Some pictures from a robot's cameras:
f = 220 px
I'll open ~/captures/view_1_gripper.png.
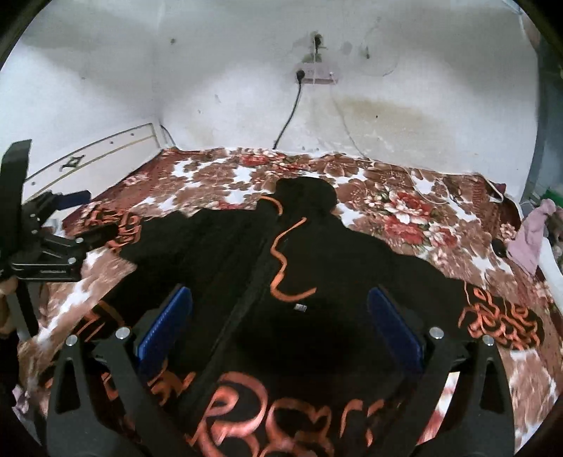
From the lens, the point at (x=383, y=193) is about seventy-two centimetres away.
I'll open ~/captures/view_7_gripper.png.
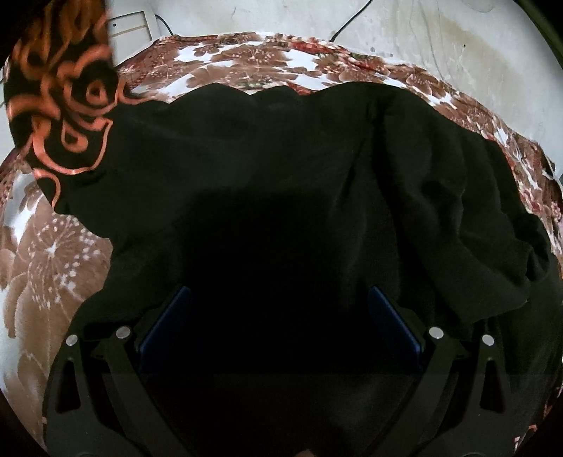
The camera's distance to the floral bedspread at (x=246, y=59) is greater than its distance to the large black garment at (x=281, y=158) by twenty-four centimetres.
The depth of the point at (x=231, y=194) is fourteen centimetres.
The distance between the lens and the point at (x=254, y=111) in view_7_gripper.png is eighteen centimetres.
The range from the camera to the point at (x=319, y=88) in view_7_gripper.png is thirty-two centimetres.
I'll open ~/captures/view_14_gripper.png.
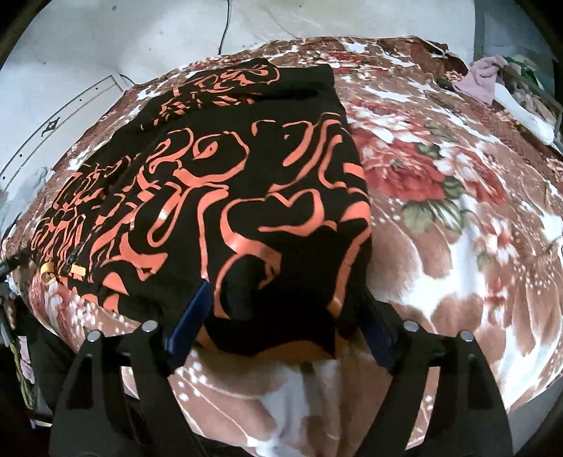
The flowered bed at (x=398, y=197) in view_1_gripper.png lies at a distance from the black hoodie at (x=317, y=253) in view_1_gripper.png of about forty-five centimetres.
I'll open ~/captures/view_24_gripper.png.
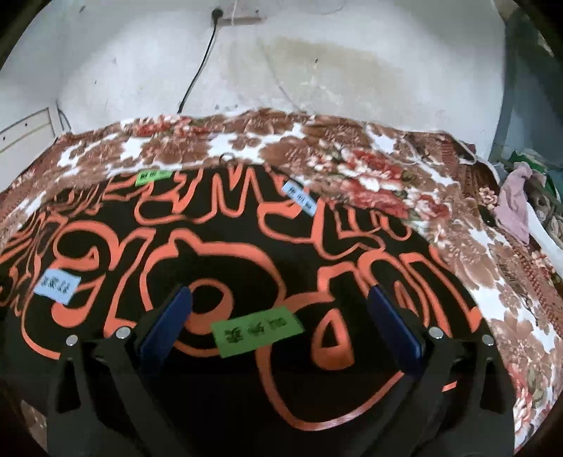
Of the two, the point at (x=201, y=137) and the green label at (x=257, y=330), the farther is the point at (x=201, y=137).
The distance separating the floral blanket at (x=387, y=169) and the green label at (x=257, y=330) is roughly fifty-two centimetres.
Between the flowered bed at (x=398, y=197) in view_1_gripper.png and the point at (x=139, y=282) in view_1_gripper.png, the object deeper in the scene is the flowered bed at (x=398, y=197) in view_1_gripper.png.
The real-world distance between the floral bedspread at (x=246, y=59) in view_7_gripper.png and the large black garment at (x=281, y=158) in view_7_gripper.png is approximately forty-four centimetres.
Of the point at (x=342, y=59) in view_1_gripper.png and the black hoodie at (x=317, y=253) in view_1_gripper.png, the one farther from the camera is the point at (x=342, y=59) in view_1_gripper.png.
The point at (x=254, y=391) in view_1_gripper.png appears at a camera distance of twenty-two centimetres.
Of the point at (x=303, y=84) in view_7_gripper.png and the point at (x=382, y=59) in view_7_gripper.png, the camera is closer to the point at (x=303, y=84) in view_7_gripper.png.
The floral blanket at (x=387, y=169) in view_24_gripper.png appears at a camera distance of fifty centimetres.
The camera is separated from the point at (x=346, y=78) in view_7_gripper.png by thirty-nine centimetres.
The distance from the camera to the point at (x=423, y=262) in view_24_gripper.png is nineteen centimetres.
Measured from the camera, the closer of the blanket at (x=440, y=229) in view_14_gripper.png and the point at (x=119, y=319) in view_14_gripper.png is the point at (x=119, y=319) in view_14_gripper.png.
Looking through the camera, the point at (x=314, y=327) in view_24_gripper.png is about twelve centimetres away.
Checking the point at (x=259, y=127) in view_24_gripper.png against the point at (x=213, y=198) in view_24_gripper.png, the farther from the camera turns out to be the point at (x=259, y=127) in view_24_gripper.png.
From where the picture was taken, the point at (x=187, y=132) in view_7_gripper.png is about sixteen centimetres away.
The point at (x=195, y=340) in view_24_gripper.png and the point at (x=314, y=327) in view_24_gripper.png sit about seven centimetres from each other.
